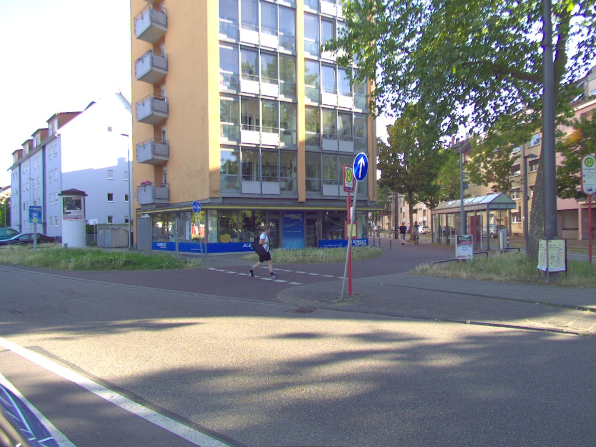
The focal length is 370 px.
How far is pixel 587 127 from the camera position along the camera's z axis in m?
26.6

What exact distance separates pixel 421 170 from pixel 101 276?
2441 centimetres

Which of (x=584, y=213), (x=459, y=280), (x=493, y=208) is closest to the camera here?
(x=459, y=280)

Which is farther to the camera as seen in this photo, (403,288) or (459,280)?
(459,280)

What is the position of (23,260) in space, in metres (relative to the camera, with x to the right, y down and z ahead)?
(-13.40, 1.75, 18.65)

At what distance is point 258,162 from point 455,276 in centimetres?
1290

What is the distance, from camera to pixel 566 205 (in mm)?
35207

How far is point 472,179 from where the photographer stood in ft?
164

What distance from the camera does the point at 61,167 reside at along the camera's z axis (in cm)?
4330

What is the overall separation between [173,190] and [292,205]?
7.88 m

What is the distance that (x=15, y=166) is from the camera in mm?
62690

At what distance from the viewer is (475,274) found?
11.7m

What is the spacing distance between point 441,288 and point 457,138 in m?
7.60

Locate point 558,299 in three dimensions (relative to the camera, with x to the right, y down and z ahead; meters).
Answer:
(5.51, 1.56, 7.68)

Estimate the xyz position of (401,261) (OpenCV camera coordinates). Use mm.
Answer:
(4759, 1695, 16839)

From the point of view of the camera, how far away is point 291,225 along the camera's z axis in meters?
23.2

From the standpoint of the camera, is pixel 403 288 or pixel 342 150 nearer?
pixel 403 288

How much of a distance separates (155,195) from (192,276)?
1243cm

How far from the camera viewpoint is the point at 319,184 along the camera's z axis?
889 inches

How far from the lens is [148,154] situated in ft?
79.5

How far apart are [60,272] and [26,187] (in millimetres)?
54351

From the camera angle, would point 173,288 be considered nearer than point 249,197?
Yes

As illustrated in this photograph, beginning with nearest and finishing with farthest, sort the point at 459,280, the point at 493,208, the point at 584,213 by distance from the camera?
the point at 459,280, the point at 493,208, the point at 584,213
